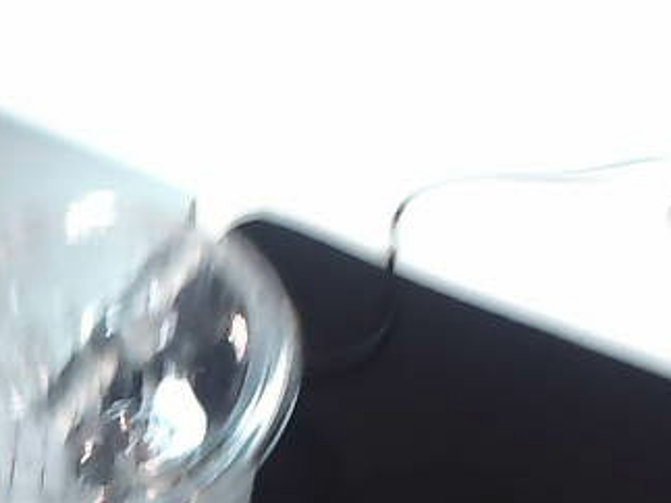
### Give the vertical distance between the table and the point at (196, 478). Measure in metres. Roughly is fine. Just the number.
0.11

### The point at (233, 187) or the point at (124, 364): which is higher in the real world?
point at (124, 364)

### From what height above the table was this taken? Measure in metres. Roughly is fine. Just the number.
0.30

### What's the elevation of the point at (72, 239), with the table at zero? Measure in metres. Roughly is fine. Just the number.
0.12

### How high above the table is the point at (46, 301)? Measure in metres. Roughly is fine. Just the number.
0.12

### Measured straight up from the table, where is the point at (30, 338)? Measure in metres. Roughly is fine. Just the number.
0.11

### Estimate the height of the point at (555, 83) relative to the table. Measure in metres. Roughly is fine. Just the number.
0.00

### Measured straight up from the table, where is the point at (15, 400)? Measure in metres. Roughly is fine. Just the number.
0.11

